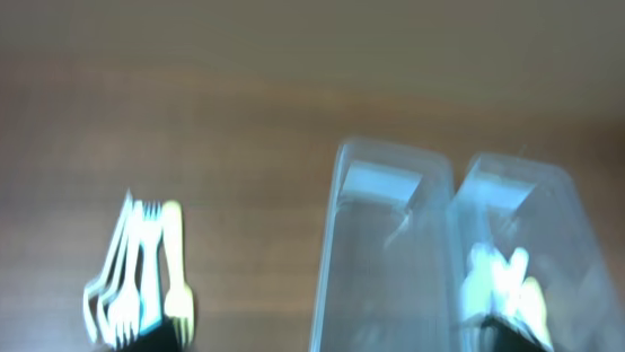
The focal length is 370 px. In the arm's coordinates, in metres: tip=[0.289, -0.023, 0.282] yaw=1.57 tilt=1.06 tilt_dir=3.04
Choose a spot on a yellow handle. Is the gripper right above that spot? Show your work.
Yellow handle: at (172, 218)
Going straight down, the gripper lands: below the image
Gap right in the image ≈ -0.141 m
Gap up in the image ≈ 0.197 m
Image right, in the arm's axes = (cos(yaw), sin(yaw)) = (cos(1.57), sin(1.57)) = (0.001, 1.000)
Image up, in the arm's axes = (-sin(yaw), cos(yaw)) = (-1.000, 0.001)
Move = gap right × image right + gap up × image up = -0.141 × (0.001, 1.000) + 0.197 × (-1.000, 0.001) = (-0.197, -0.141) m
Target = tip + move = (0.289, -0.023) + (-0.197, -0.141) = (0.092, -0.164) m
Length of the move = √((-0.197)² + (-0.141)²) = 0.242 m
Lined up (within 0.02 m)? 0.242 ≥ 0.02, so no
